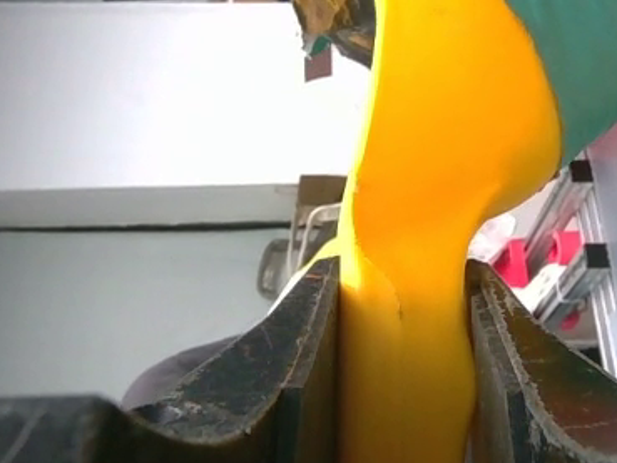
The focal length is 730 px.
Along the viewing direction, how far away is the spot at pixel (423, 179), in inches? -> about 4.6 in
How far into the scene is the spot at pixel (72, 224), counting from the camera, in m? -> about 3.003 m
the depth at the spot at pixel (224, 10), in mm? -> about 2976 mm
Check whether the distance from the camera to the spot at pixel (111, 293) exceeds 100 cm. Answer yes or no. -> yes
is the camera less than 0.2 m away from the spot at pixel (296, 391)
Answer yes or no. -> yes
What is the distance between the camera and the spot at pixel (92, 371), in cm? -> about 280.0 cm
